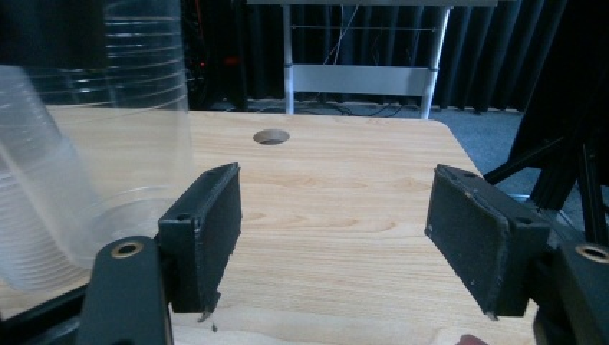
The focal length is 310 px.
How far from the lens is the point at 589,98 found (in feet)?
3.286

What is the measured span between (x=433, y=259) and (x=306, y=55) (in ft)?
6.542

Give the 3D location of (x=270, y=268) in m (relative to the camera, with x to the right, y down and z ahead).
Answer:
(-0.025, 0.072, 0.235)

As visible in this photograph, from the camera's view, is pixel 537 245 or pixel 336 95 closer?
pixel 537 245

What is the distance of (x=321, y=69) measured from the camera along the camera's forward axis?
1.654 m

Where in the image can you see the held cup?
(43, 200)

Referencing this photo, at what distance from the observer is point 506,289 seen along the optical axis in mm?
69

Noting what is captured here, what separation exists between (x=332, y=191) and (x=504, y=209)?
0.247 m

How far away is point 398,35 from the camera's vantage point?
1.916m

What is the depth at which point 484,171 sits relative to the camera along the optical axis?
57.63 inches

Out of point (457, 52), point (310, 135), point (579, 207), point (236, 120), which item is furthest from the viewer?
point (457, 52)

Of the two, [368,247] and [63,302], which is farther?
[368,247]

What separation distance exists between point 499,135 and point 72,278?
2.054 m

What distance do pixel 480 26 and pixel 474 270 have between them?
2.221 m

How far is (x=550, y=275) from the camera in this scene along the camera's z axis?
0.062m

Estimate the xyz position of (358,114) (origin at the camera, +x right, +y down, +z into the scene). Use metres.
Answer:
(0.357, -0.378, 2.046)

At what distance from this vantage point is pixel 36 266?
20.6 centimetres

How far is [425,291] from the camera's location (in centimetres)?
21.6
